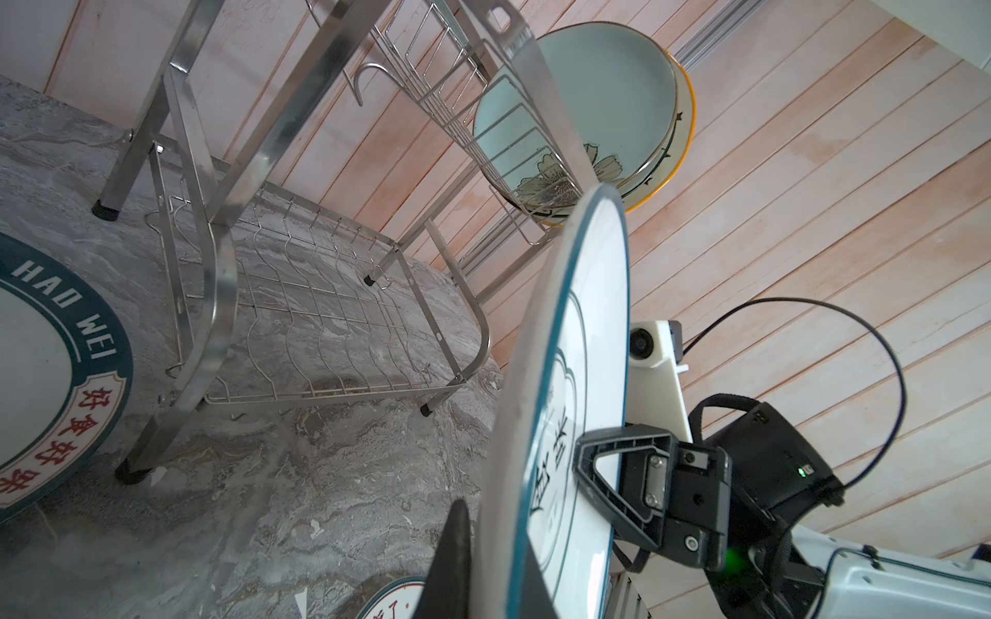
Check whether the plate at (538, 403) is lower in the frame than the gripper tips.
no
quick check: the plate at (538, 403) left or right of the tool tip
right
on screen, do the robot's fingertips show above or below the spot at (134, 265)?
below
